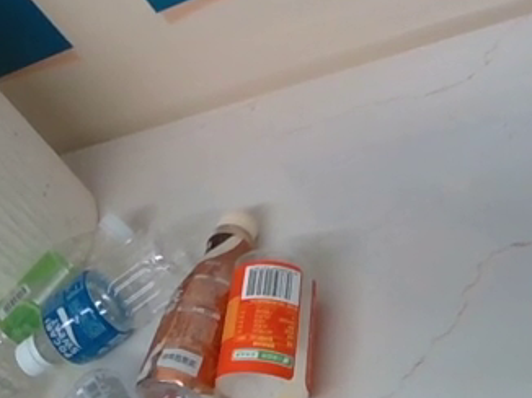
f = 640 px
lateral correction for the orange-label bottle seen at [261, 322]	right
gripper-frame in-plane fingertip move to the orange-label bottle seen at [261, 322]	right: 0.015 meters and down: 0.216 meters
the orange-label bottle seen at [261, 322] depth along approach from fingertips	0.227 meters
